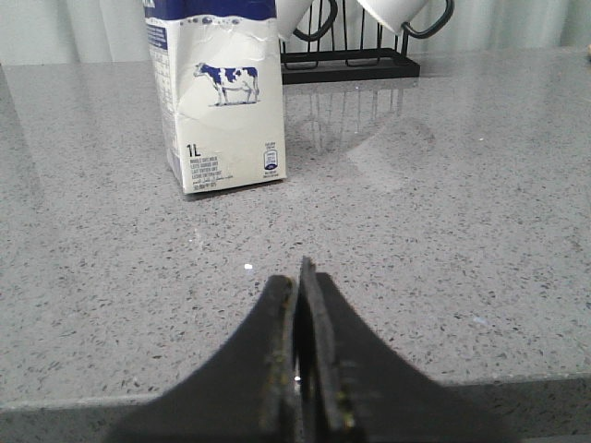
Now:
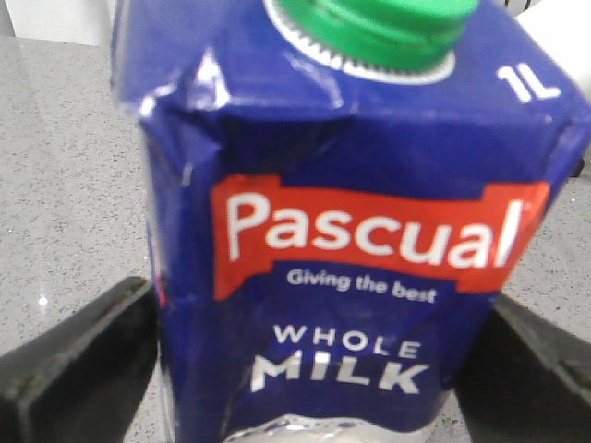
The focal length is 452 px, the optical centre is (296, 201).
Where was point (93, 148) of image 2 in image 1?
[82, 98]
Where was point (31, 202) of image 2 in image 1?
[47, 119]
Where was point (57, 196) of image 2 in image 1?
[64, 116]
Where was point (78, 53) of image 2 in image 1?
[55, 67]
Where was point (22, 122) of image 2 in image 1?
[25, 95]
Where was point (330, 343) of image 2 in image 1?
out of view
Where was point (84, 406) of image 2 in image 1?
out of view
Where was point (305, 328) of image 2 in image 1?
out of view
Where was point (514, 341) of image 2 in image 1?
out of view
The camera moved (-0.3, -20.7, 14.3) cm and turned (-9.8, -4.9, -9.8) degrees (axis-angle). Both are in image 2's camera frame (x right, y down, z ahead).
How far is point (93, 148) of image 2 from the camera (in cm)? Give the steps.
Same point in image 1: (82, 98)
Lens distortion: small
Corrected for the turn = (82, 98) rotated by (9.8, 4.9, 9.8) degrees = (144, -15)
Shift in y = -15 - 148 = -163 px
Pixels from centre = -15 - 201 = -216 px
Depth = (focal length * move down - pixels from centre * move ahead) / shift = (452 * (-20.7) - (-216) * 14.3) / (-163) = (-9356.4 - (-3088.8)) / (-163) = -6267.6 / (-163) = 38.5 cm
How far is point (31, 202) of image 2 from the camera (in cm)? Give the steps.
Same point in image 1: (47, 119)
Lens distortion: small
Corrected for the turn = (47, 119) rotated by (9.8, 4.9, 9.8) degrees = (107, 2)
Shift in y = 2 - 202 = -200 px
Pixels from centre = 2 - 201 = -199 px
Depth = (focal length * move down - pixels from centre * move ahead) / shift = (452 * (-20.7) - (-199) * 14.3) / (-200) = (-9356.4 - (-2845.7)) / (-200) = -6510.7 / (-200) = 32.6 cm
